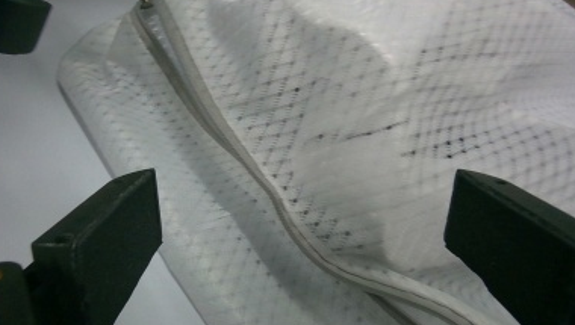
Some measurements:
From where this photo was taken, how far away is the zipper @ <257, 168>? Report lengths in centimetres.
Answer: 14.2 centimetres
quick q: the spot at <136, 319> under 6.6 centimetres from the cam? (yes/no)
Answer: No
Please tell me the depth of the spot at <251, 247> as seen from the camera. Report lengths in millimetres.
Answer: 147 millimetres
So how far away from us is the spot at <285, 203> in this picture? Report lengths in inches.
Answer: 5.5 inches
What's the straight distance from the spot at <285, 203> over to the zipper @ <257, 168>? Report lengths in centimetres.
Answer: 1.9 centimetres
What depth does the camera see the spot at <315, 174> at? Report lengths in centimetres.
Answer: 13.5 centimetres
